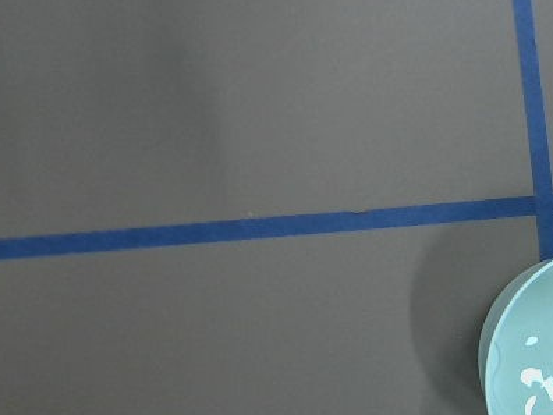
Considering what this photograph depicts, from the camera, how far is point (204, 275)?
0.33m

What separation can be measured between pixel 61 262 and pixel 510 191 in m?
0.23

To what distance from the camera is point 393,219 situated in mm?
332

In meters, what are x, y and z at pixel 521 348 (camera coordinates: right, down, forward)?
(0.126, 0.073, 0.328)

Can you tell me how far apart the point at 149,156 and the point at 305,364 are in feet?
0.43

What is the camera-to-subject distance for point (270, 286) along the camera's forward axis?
33.4 centimetres

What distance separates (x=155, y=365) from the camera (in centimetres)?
33.5

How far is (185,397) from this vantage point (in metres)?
0.34

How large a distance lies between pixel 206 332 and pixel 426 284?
0.12 m

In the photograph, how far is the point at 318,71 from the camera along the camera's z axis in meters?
0.33

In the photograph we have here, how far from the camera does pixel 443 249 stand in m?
0.33

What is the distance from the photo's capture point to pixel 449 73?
330 mm

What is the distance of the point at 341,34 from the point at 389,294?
13.7cm

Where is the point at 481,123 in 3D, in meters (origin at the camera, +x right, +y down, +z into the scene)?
(0.108, -0.044, 0.331)

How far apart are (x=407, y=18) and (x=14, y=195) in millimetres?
217

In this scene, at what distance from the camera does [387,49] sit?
1.081ft

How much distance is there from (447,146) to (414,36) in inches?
2.38

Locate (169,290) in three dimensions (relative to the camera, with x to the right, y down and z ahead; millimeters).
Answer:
(-53, 41, 334)
